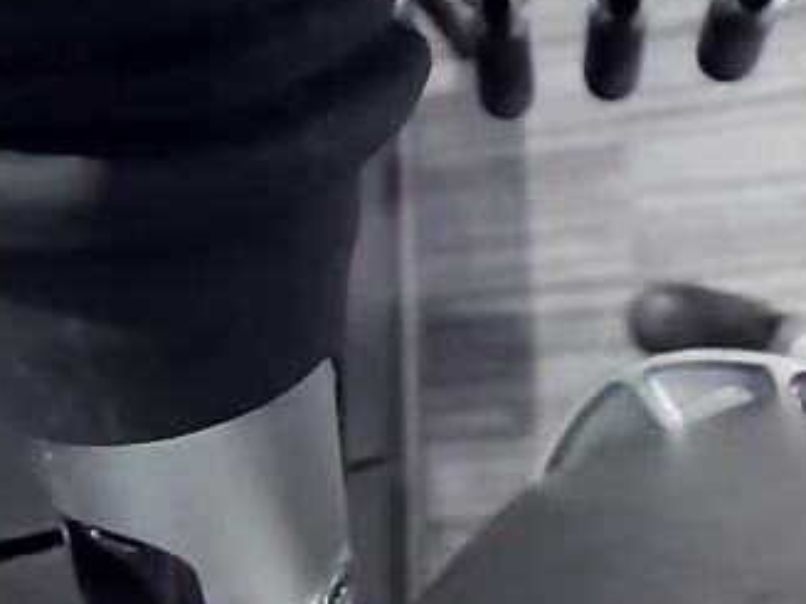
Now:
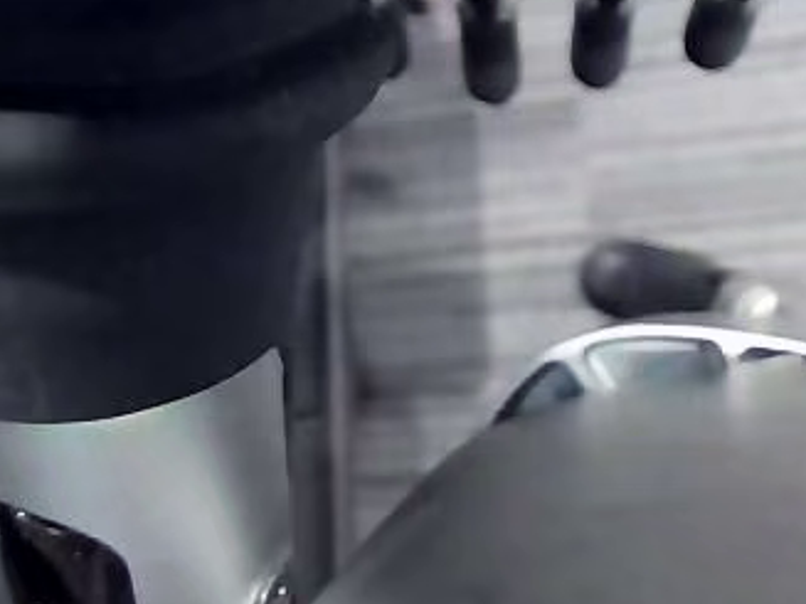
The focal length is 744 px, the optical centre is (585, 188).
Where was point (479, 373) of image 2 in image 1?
[529, 416]
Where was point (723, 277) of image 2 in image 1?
[778, 321]
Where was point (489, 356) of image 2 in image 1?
[538, 399]
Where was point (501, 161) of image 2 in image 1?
[548, 204]
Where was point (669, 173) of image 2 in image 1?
[719, 217]
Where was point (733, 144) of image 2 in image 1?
[784, 188]
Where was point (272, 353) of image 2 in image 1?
on the gripper
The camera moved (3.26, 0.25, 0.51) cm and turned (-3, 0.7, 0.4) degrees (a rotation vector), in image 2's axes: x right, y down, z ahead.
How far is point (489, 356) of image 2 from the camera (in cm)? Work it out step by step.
In image 1: (538, 399)
Lens distortion: small
Corrected for the turn = (538, 399) rotated by (3, -0.7, -0.4) degrees = (531, 358)
Shift in x = 531 - 489 = 42 px
Pixels from centre = 531 - 585 = -54 px
Depth = (focal length * move right - pixels from centre * move ahead) / shift = (744 * 3.26 - (-54) * 0.51) / 42 = (2425.44 - (-27.54)) / 42 = 2452.98 / 42 = 58.4 cm
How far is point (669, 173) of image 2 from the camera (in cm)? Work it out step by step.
In image 1: (719, 217)
Lens distortion: small
Corrected for the turn = (719, 217) rotated by (3, -0.7, -0.4) degrees = (710, 177)
Shift in x = 710 - 669 = 41 px
Pixels from centre = 710 - 585 = 125 px
Depth = (focal length * move right - pixels from centre * move ahead) / shift = (744 * 3.26 - 125 * 0.51) / 41 = (2425.44 - 63.75) / 41 = 2361.69 / 41 = 57.6 cm
